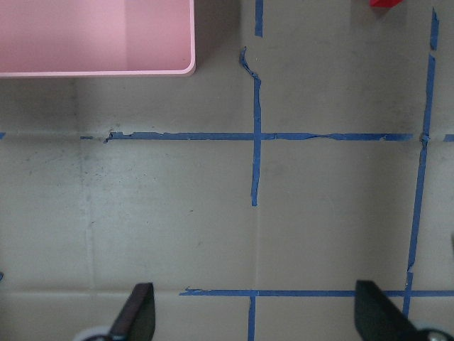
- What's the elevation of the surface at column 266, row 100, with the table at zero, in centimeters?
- 0 centimetres
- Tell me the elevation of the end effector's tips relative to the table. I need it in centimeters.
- 32 centimetres
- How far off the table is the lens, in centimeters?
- 47 centimetres
